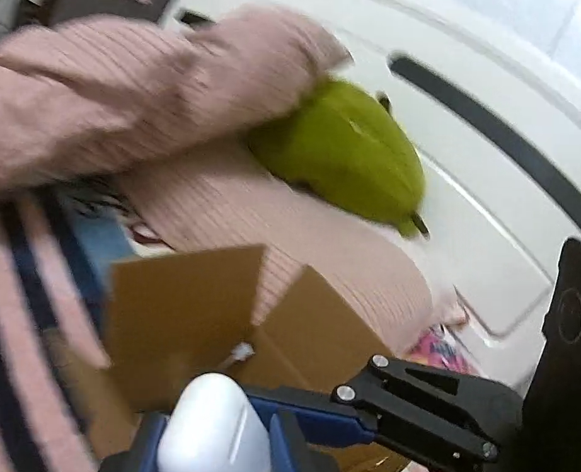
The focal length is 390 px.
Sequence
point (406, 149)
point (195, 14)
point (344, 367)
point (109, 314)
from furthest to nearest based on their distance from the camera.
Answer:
1. point (195, 14)
2. point (406, 149)
3. point (344, 367)
4. point (109, 314)

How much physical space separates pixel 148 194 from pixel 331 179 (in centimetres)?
29.2

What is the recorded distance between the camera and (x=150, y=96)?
15.89 inches

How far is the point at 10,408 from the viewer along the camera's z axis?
22.6 centimetres

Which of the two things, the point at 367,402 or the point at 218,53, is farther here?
the point at 218,53

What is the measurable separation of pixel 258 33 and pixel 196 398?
542 millimetres

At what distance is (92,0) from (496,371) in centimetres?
150.1

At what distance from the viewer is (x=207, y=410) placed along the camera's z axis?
9.5 cm

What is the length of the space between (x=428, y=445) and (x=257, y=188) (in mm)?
526

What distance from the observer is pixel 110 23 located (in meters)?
0.414

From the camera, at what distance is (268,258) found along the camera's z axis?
0.466m

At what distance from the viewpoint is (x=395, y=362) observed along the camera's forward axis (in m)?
0.143

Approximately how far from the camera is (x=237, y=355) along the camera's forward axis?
305 millimetres

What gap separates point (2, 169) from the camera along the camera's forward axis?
0.319 metres

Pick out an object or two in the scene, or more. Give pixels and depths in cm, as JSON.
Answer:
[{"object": "glossy white plastic earbud case", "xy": [214, 450], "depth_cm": 8.6}, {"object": "open brown cardboard box", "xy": [220, 317], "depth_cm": 27.4}]

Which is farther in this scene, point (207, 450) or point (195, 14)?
point (195, 14)

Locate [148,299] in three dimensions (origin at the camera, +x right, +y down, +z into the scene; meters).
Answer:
(-0.084, 0.036, 0.216)

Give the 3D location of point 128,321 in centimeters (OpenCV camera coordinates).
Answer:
(-9.4, 4.8, 20.8)
